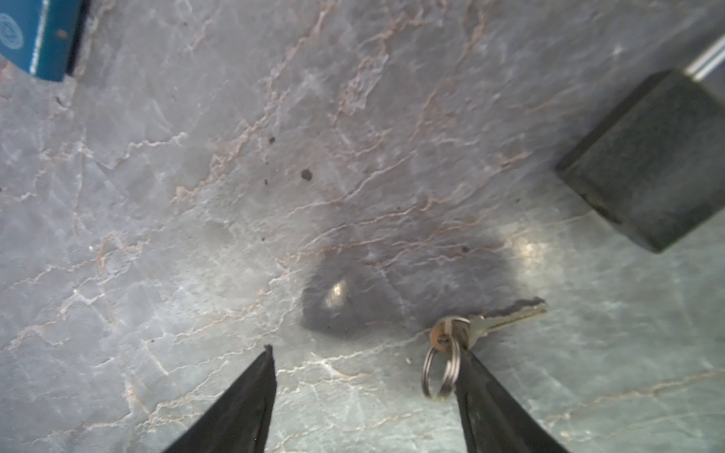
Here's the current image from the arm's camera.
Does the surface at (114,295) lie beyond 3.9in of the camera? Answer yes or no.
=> yes
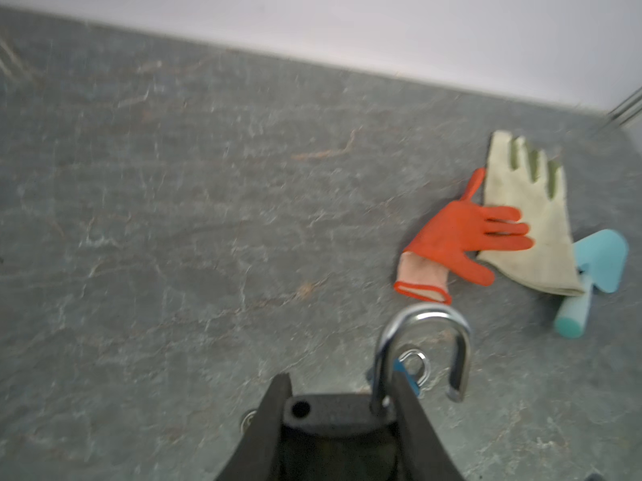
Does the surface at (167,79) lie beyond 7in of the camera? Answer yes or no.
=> yes
